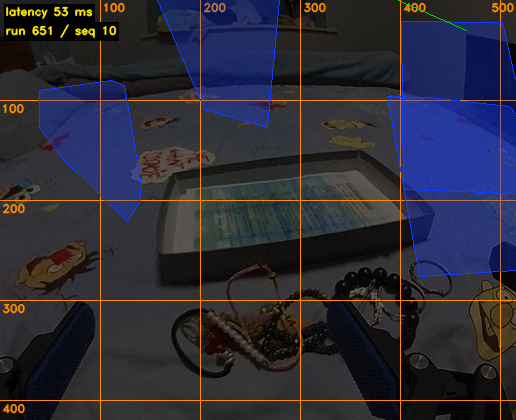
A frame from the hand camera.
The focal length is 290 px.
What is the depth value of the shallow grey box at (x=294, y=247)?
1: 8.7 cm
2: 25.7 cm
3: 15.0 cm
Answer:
2: 25.7 cm
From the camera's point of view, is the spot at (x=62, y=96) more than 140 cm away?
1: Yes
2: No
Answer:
2: No
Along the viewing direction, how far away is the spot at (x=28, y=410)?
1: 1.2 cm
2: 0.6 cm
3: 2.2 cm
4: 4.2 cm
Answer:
4: 4.2 cm
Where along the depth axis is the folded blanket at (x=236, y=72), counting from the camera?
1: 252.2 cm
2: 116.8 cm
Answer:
2: 116.8 cm
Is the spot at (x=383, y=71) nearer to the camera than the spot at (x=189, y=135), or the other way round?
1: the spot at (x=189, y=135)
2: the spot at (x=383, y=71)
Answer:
1: the spot at (x=189, y=135)
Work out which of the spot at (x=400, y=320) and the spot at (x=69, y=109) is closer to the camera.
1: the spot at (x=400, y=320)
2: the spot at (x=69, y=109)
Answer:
1: the spot at (x=400, y=320)
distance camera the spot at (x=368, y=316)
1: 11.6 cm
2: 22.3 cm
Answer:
2: 22.3 cm
